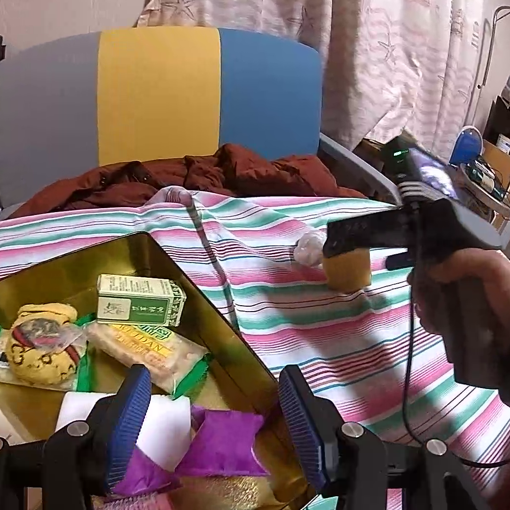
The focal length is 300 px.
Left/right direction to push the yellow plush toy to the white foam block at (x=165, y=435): right.
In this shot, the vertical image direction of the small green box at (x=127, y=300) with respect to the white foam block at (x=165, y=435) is up.
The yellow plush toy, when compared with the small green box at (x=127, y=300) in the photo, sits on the left.
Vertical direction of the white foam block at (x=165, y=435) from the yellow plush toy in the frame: down
